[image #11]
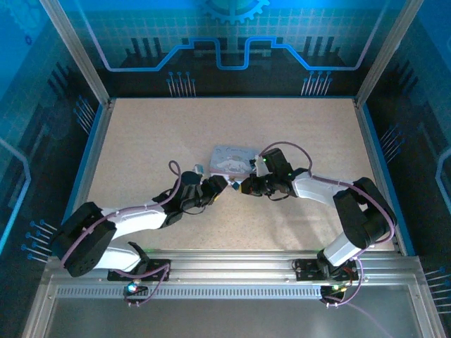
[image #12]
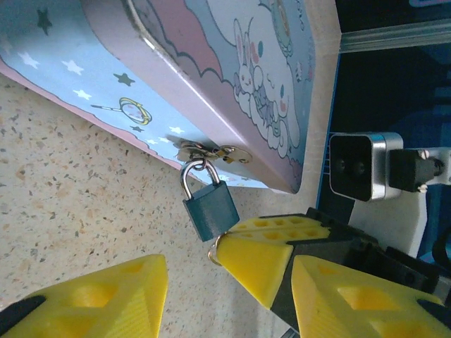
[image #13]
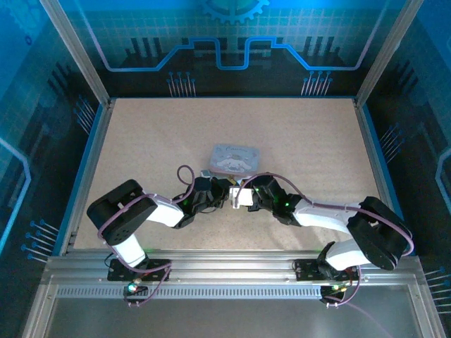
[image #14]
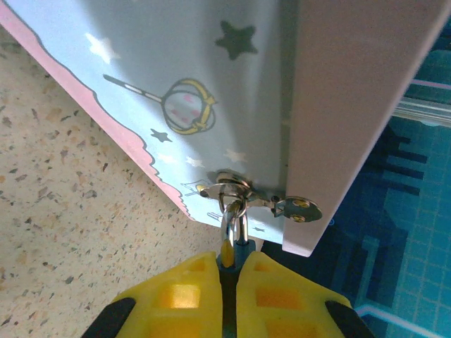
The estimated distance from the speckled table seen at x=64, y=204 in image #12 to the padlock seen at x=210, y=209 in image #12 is 2.9 inches.
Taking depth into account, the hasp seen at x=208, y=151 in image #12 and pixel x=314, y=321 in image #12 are 3.4 inches apart.
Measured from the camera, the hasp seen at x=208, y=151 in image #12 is 5.4 inches away.
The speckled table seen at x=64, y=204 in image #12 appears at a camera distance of 5.4 inches.
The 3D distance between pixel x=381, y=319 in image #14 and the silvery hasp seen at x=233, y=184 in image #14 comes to 26.5 inches.
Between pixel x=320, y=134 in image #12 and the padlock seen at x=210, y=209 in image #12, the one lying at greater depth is pixel x=320, y=134 in image #12.
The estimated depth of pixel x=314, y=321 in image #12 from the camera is 2.9 inches.
